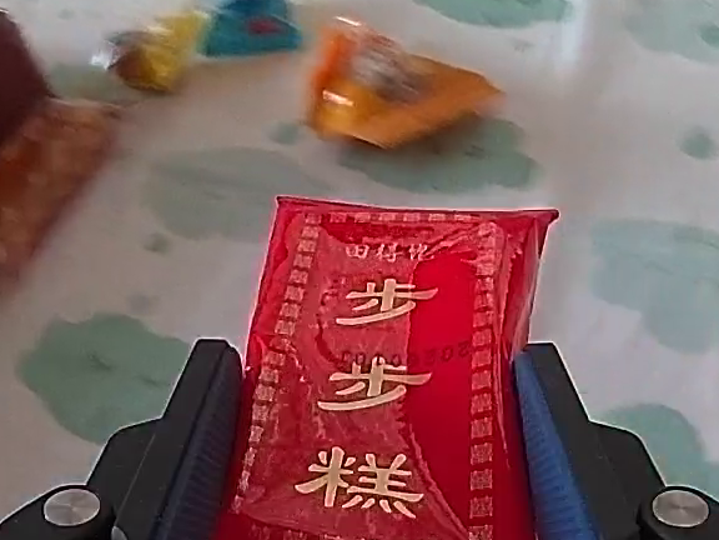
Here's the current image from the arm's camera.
| the orange packet grasp width | 5.2 cm |
| the orange packet depth estimate | 25.2 cm |
